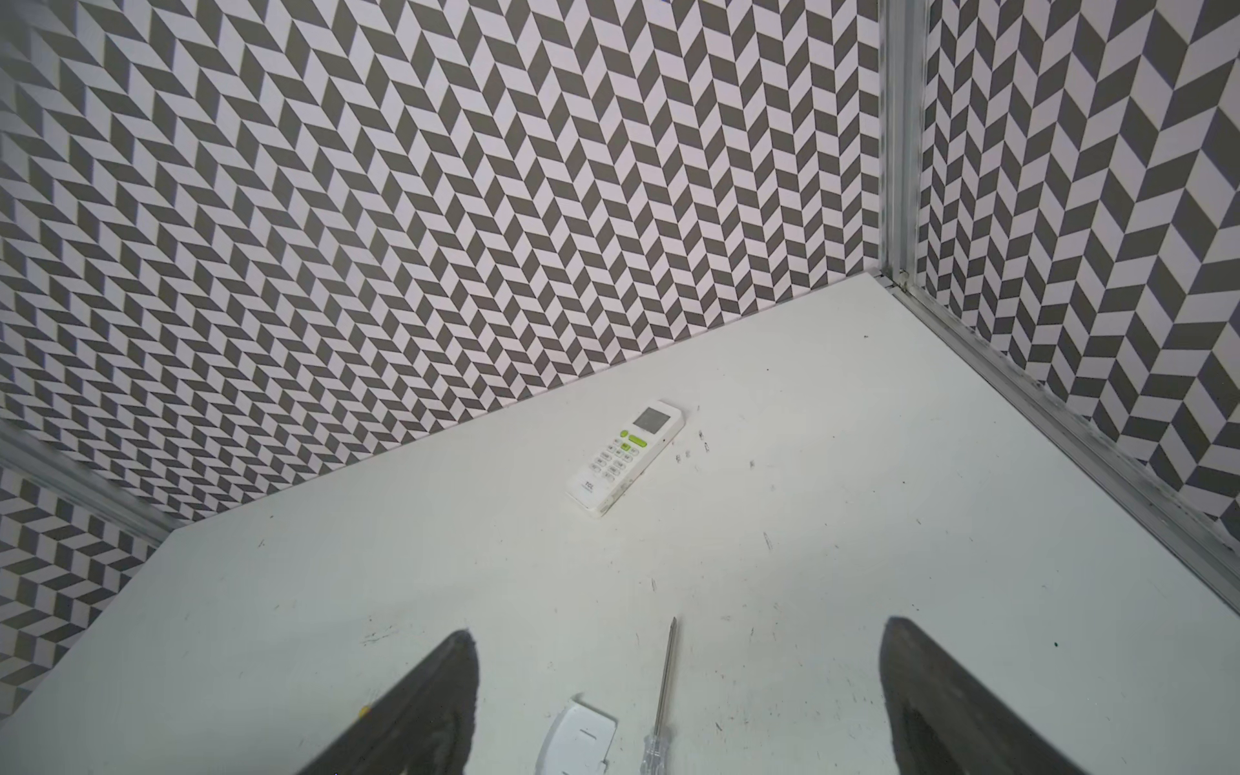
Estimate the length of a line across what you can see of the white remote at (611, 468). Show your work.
Actual size ≈ 13.6 cm
Opposite edges: (580, 504), (670, 405)
Size in pixels = sqrt((670 - 580)^2 + (504 - 405)^2) = 134 px
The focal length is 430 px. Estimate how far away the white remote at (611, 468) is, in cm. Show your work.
Depth = focal length * actual size / size in pixels = 430 * 13.6 / 134 = 43.6 cm
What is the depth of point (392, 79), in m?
0.413
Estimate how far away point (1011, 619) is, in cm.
25.8
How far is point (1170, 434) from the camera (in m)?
0.306
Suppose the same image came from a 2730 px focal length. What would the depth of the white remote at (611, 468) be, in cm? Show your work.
Depth = focal length * actual size / size in pixels = 2730 * 13.6 / 134 = 277.1 cm
